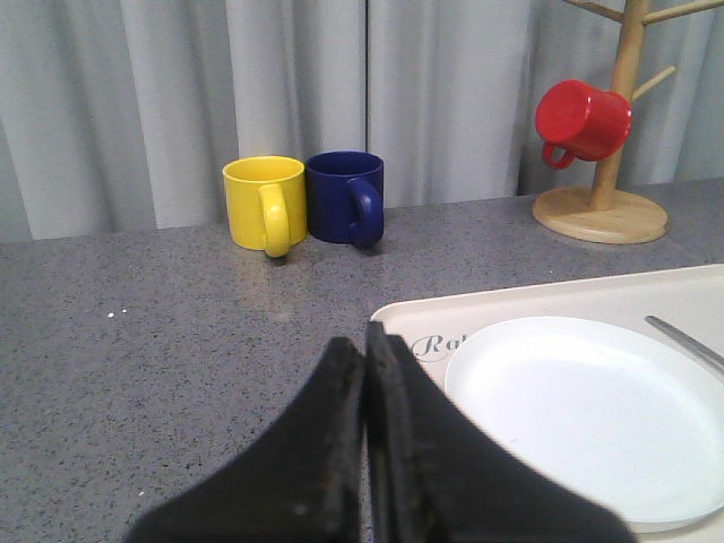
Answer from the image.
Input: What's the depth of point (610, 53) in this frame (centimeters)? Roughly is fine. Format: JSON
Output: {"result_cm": 68}
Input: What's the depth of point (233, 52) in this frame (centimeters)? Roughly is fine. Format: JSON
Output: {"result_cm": 60}
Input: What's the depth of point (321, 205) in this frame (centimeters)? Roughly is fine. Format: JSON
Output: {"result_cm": 61}
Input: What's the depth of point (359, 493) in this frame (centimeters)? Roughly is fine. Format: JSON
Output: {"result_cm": 9}
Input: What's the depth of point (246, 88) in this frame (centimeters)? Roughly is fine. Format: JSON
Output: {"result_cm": 62}
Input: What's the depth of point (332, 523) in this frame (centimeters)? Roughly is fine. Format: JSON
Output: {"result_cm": 6}
